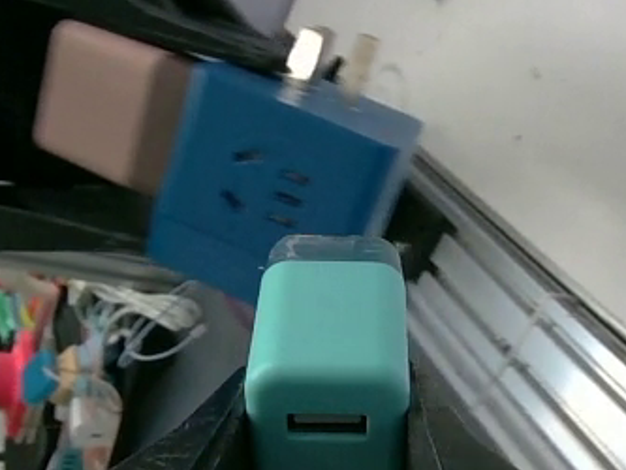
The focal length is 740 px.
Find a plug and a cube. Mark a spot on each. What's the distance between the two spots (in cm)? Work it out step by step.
Plug: pixel (328, 388), depth ≈ 11.3 cm
Cube: pixel (279, 190), depth ≈ 20.0 cm
Offset in the image plane ≈ 4.5 cm
Depth offset = 20.0 − 11.3 = 8.7 cm
Straight-line distance = √(offset in the image plane² + depth offset²) = √(4.5² + 8.7²) = 9.8 cm
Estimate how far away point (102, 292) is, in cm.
88.1
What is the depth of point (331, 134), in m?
0.192
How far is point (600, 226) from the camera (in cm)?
39.9
